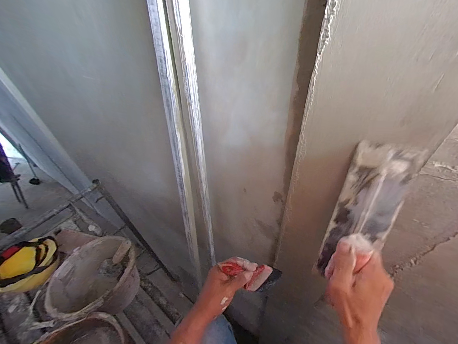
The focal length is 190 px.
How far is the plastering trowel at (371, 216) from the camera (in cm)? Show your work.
Endpoints: (371, 142), (323, 275)
Real size ≈ 22.9 cm
Size in pixels = √((371 − 323)² + (275 − 142)²) = 141 px
Distance from the camera = focal length × real size ÷ size in pixels = 190 × 22.9 ÷ 141 = 30.9 cm
